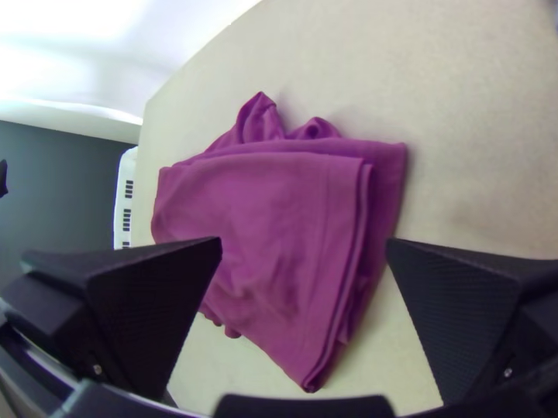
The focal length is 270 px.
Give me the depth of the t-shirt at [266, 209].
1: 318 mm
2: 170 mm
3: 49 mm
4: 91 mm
2

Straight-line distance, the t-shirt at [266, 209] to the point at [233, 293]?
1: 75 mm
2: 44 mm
1

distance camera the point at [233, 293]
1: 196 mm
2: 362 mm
1

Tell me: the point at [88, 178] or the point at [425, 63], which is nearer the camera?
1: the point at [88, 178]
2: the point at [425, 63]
2

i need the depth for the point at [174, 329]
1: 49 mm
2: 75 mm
2

